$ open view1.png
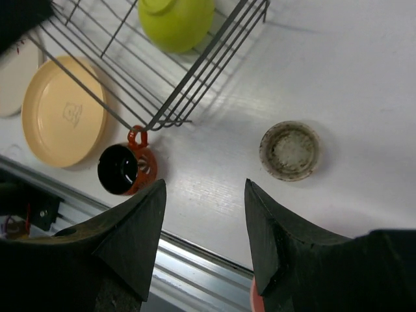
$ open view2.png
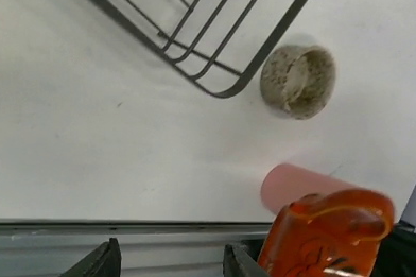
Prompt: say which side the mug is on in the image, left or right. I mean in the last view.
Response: Right.

